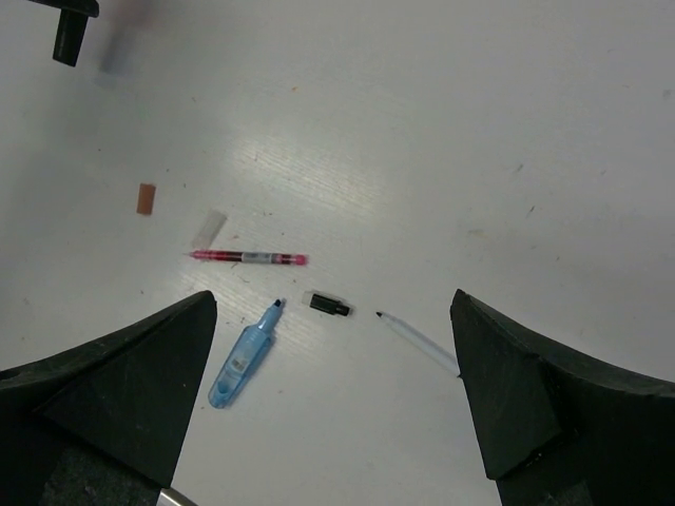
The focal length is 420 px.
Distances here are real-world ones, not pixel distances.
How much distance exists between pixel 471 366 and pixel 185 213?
0.356 meters

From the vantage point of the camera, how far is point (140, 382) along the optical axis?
0.097 meters

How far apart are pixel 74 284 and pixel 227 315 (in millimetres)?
185

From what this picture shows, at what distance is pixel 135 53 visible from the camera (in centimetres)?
43.6

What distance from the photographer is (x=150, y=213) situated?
42.0cm

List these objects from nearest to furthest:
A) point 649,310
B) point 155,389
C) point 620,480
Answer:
1. point 620,480
2. point 155,389
3. point 649,310

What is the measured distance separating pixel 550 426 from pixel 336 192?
315mm

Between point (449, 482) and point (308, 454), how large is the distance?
0.123 meters

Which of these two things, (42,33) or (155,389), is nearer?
(155,389)

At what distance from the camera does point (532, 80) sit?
341 mm

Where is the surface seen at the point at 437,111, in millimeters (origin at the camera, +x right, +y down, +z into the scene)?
(80, -121, 358)

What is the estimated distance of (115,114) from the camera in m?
0.438

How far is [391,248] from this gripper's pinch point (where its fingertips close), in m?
0.217

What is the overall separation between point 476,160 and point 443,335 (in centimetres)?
15.0

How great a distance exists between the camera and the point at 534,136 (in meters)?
0.338

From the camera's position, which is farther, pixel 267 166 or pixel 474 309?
pixel 267 166

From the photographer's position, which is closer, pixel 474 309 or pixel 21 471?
pixel 21 471

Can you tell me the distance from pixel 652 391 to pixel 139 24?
529 mm

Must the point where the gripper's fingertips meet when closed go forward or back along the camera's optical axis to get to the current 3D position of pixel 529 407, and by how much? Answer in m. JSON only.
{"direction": "back", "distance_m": 0.065}

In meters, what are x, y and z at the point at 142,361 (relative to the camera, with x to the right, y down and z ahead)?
(-0.048, 0.026, 0.098)

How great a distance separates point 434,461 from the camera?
1.126ft

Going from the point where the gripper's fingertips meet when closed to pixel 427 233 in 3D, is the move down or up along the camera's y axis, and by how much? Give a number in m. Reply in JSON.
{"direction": "up", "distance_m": 0.033}

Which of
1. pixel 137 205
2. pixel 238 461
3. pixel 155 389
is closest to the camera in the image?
pixel 155 389

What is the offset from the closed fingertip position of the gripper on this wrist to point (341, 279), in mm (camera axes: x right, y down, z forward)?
(2, 7, 221)

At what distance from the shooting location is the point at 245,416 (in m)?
0.385

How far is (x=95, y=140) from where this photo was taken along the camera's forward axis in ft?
1.450

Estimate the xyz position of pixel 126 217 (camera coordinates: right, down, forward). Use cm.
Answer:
(-22.8, -3.4, 42.7)
